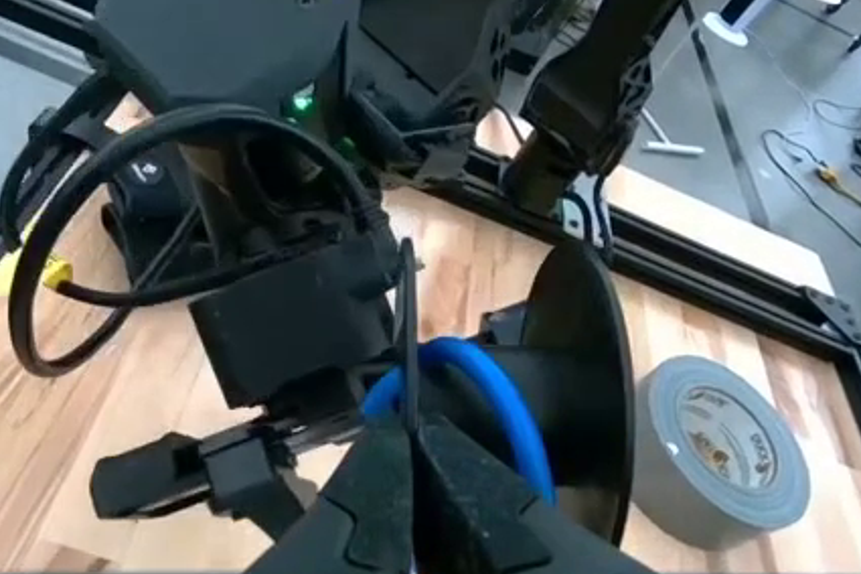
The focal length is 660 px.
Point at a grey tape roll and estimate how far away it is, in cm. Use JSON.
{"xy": [720, 481], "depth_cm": 43.7}
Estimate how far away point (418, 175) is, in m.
0.25
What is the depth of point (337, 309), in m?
0.18
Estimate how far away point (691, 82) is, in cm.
293.4
